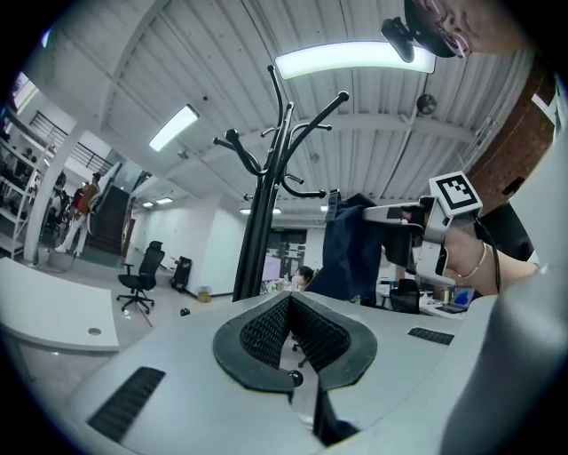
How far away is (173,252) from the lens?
3.388 meters

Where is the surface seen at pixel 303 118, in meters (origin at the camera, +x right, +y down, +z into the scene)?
(0.219, -1.375, 1.435)

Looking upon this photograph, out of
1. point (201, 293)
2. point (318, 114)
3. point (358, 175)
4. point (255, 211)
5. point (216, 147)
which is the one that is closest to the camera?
point (255, 211)

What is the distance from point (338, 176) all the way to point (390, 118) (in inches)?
54.53

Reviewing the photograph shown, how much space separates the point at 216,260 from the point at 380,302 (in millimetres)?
4213

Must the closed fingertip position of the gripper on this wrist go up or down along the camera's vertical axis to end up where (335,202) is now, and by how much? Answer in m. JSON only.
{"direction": "up", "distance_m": 0.103}

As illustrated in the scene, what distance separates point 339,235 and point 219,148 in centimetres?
246.6

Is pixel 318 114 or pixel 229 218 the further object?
pixel 229 218

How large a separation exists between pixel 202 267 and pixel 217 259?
48.9cm

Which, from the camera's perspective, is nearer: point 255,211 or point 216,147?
point 255,211

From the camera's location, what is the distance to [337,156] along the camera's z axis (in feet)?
6.421

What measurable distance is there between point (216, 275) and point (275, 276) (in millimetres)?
2119

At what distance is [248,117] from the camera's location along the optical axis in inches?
58.37

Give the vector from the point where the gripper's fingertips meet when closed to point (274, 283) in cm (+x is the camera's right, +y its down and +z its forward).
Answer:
(-18.6, 79.6, 177.4)

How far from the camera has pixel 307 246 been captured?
4343mm

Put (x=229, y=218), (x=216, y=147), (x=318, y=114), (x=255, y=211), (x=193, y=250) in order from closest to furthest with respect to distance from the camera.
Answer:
(x=255, y=211) → (x=318, y=114) → (x=216, y=147) → (x=193, y=250) → (x=229, y=218)

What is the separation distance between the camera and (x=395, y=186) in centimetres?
228.2

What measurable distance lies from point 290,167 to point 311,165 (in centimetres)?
40.1

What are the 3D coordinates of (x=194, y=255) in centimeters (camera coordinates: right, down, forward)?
(-238.0, 75.4, 304.0)

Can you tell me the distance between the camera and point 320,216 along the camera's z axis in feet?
12.915

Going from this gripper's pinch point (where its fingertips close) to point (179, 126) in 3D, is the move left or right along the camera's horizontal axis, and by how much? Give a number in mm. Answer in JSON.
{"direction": "left", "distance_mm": 1305}

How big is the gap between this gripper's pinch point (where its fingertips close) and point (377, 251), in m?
0.194

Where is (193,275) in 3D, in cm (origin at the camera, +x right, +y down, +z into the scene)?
(-232.5, 124.3, 286.1)

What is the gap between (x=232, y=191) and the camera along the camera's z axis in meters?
3.443

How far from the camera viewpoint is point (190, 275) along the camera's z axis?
2902 mm

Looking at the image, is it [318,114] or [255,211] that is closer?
[255,211]

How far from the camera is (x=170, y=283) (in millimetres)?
2885
